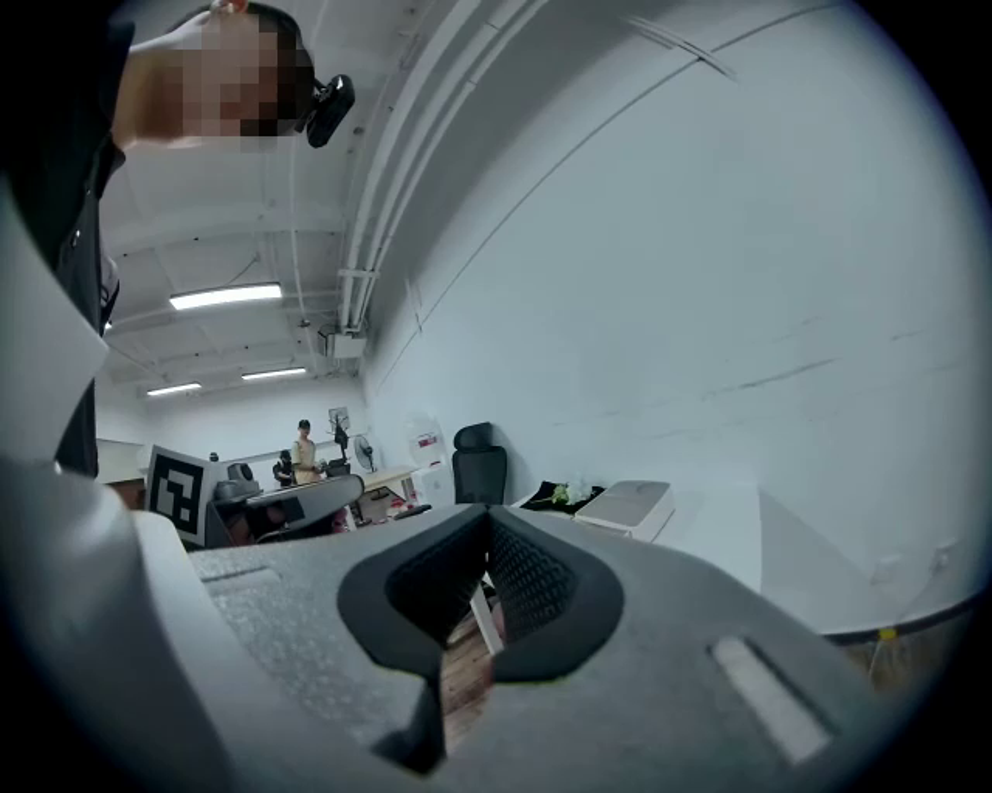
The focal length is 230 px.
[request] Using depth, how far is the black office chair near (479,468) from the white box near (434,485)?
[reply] It's about 0.69m.
